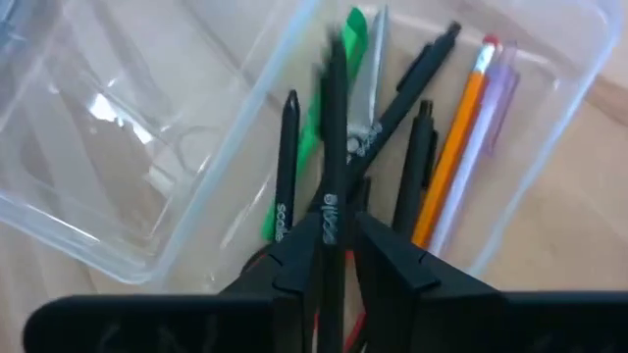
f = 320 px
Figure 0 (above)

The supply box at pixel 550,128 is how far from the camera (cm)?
14.3
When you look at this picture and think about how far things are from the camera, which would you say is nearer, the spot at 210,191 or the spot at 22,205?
spot at 210,191
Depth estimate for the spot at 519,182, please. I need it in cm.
14.4
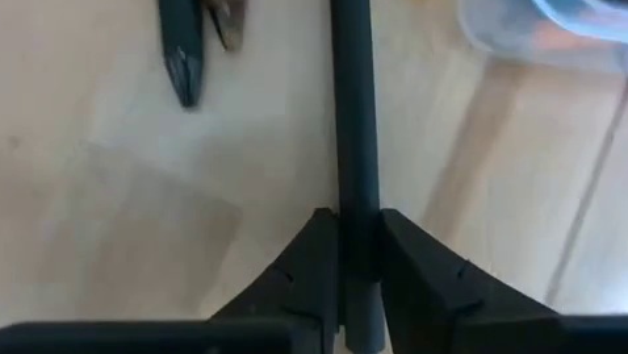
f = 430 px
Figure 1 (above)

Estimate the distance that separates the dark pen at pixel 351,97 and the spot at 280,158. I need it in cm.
2.1
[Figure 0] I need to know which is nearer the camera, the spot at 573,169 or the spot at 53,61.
spot at 573,169
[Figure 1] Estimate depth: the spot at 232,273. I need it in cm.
9.9
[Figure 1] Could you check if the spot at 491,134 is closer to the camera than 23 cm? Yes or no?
yes
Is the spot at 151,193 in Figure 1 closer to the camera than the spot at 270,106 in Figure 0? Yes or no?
yes
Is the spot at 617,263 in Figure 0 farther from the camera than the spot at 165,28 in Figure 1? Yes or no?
yes
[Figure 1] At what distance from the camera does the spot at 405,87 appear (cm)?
10.2
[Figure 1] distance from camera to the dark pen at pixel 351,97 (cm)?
9.5
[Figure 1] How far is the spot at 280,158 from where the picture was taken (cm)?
9.9
